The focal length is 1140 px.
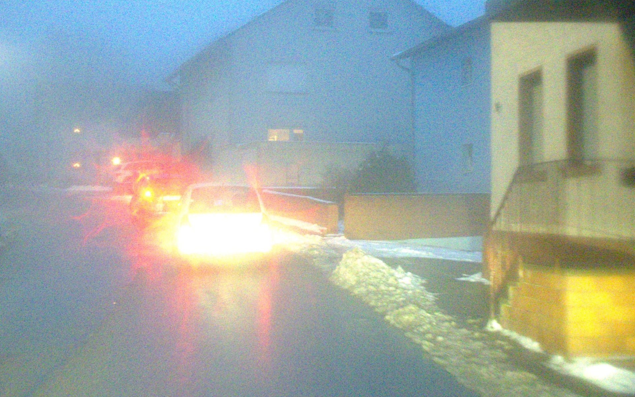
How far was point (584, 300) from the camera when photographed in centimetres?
918

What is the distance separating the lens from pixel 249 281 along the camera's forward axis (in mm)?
17835

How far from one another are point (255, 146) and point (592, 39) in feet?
98.1

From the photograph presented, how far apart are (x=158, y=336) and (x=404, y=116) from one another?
39.8 meters

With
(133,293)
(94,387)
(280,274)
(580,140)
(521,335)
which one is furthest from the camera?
(280,274)

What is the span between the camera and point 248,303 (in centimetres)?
1780

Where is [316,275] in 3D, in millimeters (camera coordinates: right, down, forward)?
(-24, 1179, 17500)

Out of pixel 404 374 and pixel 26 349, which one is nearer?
pixel 404 374

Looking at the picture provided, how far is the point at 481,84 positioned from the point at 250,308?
19.9m

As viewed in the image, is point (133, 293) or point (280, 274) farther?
point (280, 274)

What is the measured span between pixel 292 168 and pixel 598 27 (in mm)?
28404

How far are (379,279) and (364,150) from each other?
2583cm

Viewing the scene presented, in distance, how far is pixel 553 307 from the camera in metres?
9.77

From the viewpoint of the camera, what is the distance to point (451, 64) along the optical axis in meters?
38.4

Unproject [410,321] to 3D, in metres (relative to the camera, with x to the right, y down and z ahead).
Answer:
(0.95, 1.25, 11.70)

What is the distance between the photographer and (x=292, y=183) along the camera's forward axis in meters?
40.3

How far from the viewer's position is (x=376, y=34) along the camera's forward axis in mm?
49845

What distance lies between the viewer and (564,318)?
9.51 meters

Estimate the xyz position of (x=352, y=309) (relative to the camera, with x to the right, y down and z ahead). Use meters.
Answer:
(0.41, 1.29, 13.34)

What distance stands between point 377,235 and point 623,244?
14.3 meters

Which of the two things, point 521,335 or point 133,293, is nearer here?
point 521,335

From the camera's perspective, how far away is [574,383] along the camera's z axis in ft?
29.0

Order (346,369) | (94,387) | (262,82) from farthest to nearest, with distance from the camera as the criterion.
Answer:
(262,82)
(346,369)
(94,387)
